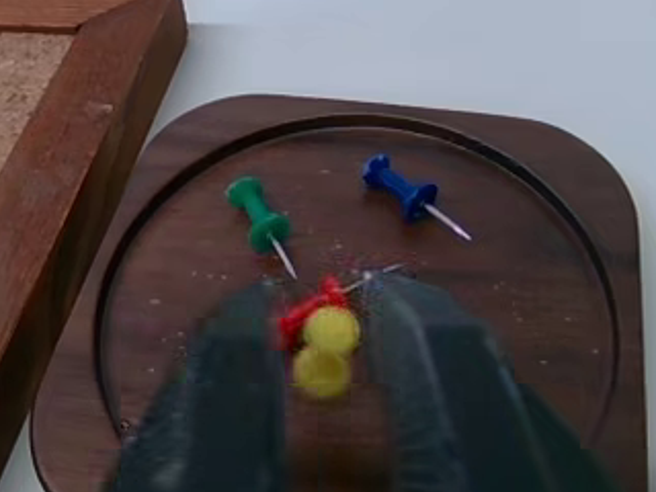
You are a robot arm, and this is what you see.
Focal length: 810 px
the blue pushpin at (400, 185) ↔ the green pushpin at (257, 214) distance:
2.6 cm
depth to the blue pushpin at (400, 185):
14.5 cm
depth of the tray at (560, 240):
13.9 cm
estimated depth of the green pushpin at (257, 214):
14.1 cm
depth to the spot at (128, 304):
13.5 cm
camera-to-spot at (423, 355) distance:
7.9 cm
viewer distance to the spot at (380, 298):
9.5 cm
the spot at (538, 169) camera distance:
14.8 cm
